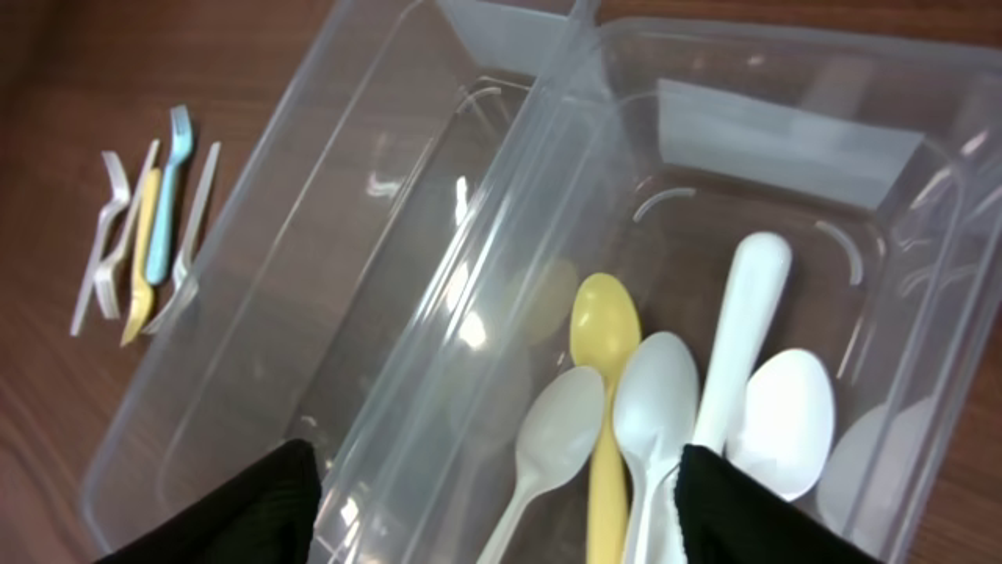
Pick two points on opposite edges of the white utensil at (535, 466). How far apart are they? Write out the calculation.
Physical size ≈ 2.8 cm
Endpoints: (515, 456), (567, 482)
Apparent size = sqrt((567 - 515)^2 + (482 - 456)^2) = 58 px
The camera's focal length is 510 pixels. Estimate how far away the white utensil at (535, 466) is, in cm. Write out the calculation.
Distance from the camera = focal length * physical size / apparent size = 510 * 2.8 / 58 = 24.6 cm
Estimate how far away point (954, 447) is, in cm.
18.7
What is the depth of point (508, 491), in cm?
25.2
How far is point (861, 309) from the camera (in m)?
0.209
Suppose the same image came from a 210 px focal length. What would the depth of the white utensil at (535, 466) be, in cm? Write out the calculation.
Distance from the camera = focal length * physical size / apparent size = 210 * 2.8 / 58 = 10.1 cm
